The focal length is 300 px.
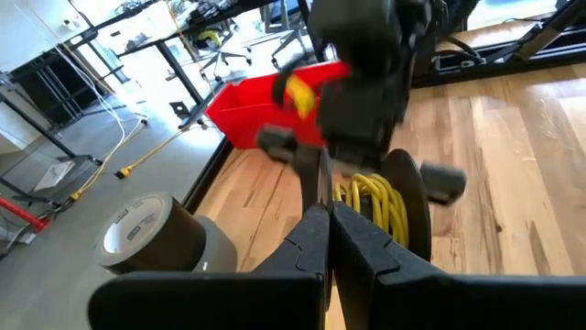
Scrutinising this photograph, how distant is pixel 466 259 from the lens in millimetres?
308

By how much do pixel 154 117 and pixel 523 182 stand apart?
3671 millimetres

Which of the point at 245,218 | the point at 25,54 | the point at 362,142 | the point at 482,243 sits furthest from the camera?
the point at 25,54

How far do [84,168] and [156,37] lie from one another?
1.549 m

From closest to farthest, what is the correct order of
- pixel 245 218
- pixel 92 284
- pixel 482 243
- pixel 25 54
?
pixel 482 243 < pixel 245 218 < pixel 92 284 < pixel 25 54

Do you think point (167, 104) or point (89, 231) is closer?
point (89, 231)

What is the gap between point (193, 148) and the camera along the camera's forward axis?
2507 mm

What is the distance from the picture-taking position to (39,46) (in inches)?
124.42

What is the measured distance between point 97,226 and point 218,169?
209.1cm

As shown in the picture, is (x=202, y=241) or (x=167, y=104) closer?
(x=202, y=241)

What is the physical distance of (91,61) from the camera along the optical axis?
3901 millimetres

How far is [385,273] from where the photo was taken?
0.058 meters

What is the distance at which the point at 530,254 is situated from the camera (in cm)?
28.8

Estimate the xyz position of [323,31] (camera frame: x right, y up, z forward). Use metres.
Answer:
(0.020, 0.098, 0.211)

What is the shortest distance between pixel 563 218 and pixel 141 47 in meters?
2.702

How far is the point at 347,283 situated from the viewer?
0.078 metres

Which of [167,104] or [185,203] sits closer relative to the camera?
[185,203]

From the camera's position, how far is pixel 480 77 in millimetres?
503

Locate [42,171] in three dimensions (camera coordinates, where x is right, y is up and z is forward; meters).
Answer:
(-2.627, -0.040, 3.041)

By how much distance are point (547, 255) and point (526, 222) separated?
0.039m

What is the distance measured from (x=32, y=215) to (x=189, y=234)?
9.910 ft

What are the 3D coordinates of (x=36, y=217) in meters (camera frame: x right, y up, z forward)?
(-2.242, -0.429, 2.532)

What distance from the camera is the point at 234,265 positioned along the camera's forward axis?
408 mm
